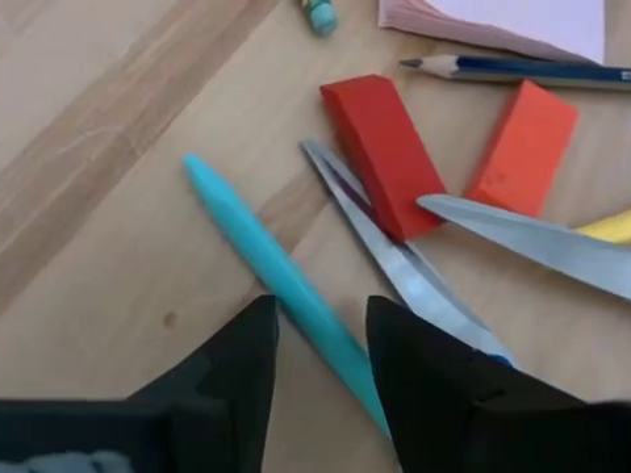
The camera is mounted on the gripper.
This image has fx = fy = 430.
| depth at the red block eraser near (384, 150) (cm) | 11.7 |
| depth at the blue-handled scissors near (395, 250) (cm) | 11.8 |
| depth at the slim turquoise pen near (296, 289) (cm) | 10.7 |
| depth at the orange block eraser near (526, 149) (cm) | 13.3 |
